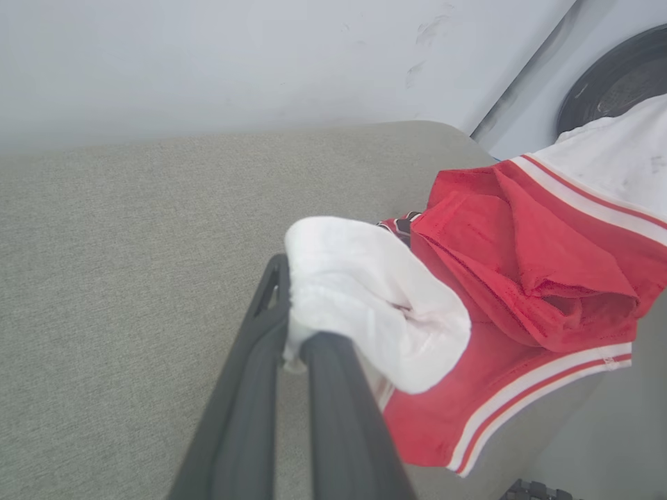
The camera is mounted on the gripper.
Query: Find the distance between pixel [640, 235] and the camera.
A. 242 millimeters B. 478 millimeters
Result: A
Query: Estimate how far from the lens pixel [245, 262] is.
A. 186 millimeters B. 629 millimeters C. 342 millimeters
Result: C
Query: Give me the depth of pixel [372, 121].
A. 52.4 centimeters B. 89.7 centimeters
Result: B
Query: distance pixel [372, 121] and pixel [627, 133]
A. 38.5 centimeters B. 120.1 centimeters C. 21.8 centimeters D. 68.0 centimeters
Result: D
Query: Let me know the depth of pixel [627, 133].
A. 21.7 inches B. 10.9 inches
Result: B
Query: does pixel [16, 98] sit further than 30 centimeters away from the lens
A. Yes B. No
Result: A
